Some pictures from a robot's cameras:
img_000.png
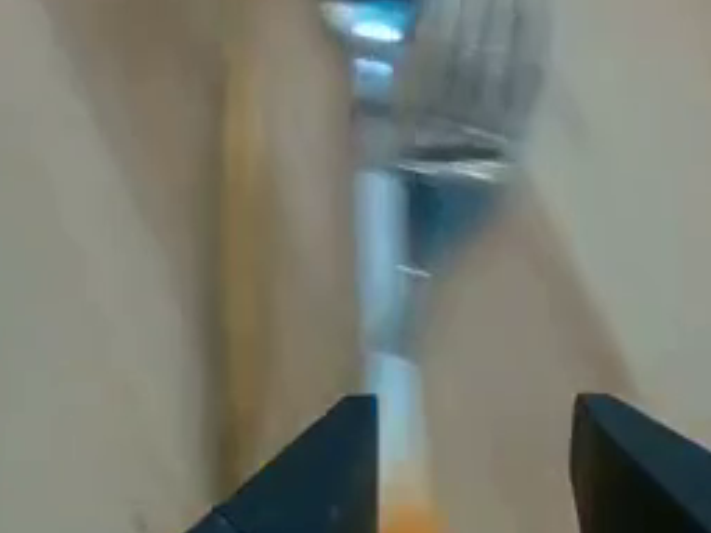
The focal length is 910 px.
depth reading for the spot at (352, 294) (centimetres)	17.7
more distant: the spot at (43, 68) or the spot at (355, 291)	spot at (43, 68)
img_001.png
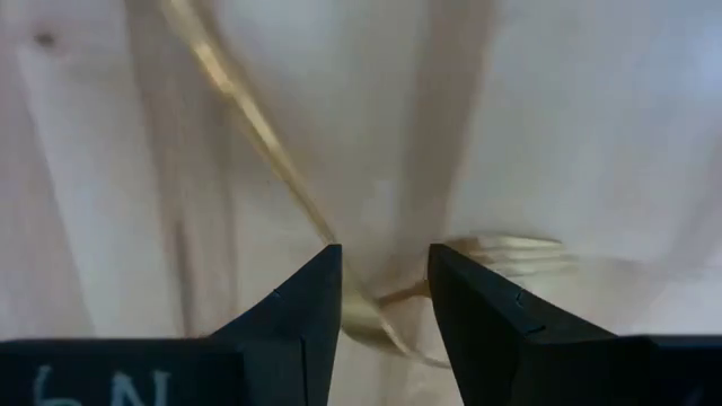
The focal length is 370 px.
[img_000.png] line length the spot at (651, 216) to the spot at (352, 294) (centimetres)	5.8
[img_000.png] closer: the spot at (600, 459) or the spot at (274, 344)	spot at (600, 459)
